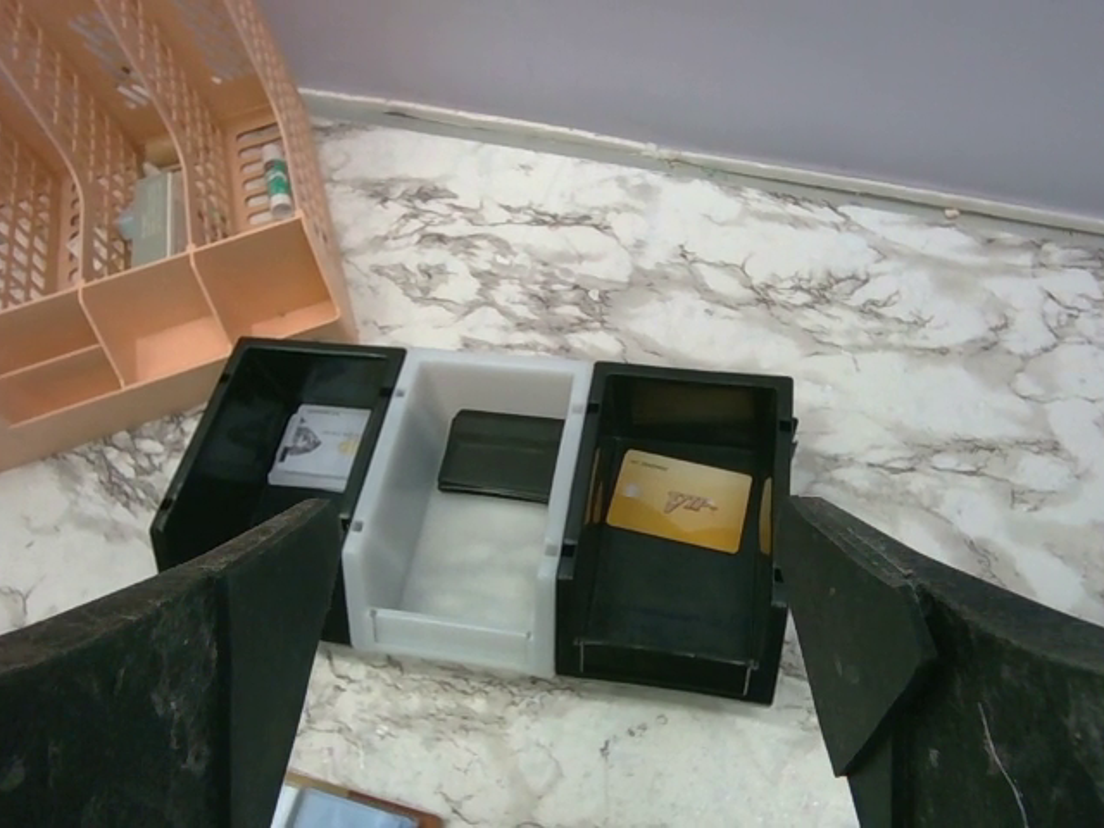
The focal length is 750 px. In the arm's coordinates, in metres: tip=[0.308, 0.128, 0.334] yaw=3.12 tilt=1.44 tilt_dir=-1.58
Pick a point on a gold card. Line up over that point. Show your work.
Gold card: pixel (682, 499)
Going straight down, the gripper lands at: (631, 754)
Gap right in the picture ≈ 0.039 m
Gap up in the picture ≈ 0.152 m
Picture right, in the arm's axes = (cos(yaw), sin(yaw)) = (cos(3.12), sin(3.12)) = (-1.000, 0.022)
Picture up, in the arm's axes = (-sin(yaw), cos(yaw)) = (-0.022, -1.000)
Move = gap right * picture right + gap up * picture up = 0.039 * (-1.000, 0.022) + 0.152 * (-0.022, -1.000) = (-0.042, -0.151) m
Target = tip + move = (0.308, 0.128) + (-0.042, -0.151) = (0.266, -0.023) m
Distance to move = sqrt((-0.042)^2 + (-0.151)^2) = 0.157 m
Already lined up (within 0.02 m)? 0.157 >= 0.02, so no
